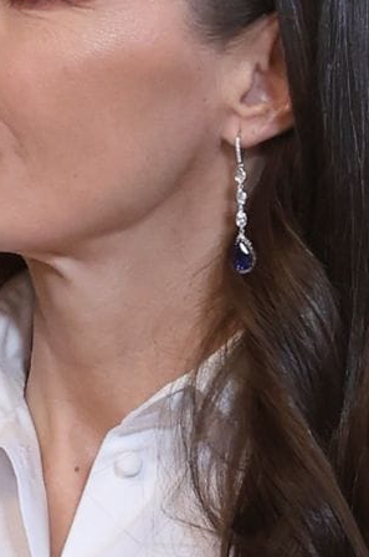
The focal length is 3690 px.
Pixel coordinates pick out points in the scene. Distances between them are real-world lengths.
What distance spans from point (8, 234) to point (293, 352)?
23 cm

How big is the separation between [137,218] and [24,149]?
0.43 ft

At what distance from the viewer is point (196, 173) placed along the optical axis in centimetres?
275

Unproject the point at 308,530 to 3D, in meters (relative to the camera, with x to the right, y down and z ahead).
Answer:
(0.08, 0.17, 2.52)

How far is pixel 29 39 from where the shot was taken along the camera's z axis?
259 cm

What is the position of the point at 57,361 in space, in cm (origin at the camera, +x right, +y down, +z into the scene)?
(-10, 6, 283)

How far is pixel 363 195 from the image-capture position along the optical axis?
267 centimetres

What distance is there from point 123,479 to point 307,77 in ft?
1.05

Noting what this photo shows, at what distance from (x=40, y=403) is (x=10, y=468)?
0.10 meters

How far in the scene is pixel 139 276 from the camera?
2.74 metres

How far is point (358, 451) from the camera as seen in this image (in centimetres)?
259

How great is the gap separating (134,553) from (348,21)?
0.41m

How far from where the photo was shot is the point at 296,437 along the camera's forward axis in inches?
101

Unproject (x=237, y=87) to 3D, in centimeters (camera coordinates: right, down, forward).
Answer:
(4, -14, 273)

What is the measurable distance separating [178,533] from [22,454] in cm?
16

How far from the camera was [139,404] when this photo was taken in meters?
2.75

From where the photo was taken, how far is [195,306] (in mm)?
2767

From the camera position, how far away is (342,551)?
253cm
